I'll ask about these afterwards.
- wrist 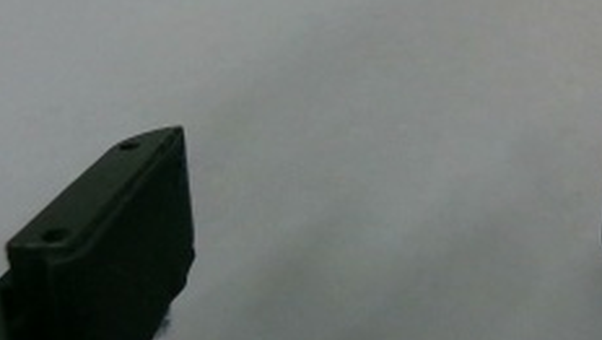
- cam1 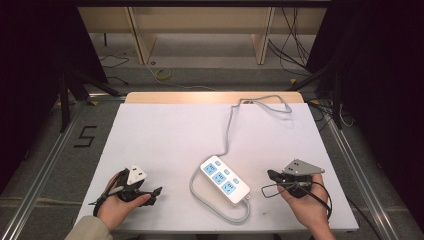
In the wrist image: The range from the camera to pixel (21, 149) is 14.9 cm.
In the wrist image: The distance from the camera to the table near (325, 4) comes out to 15.0 cm.
